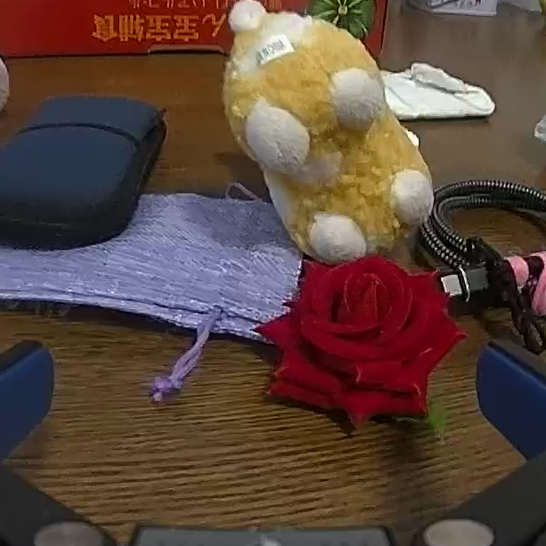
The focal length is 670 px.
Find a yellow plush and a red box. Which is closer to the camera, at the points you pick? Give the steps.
Yellow plush: at (321, 149), depth: about 22.1 cm
Red box: at (189, 6), depth: about 51.0 cm
Comparison: 22.1 < 51.0
Answer: yellow plush
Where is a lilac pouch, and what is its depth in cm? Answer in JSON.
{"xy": [110, 257], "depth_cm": 23.5}
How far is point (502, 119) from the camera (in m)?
0.429
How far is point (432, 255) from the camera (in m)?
0.258
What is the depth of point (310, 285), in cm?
20.1
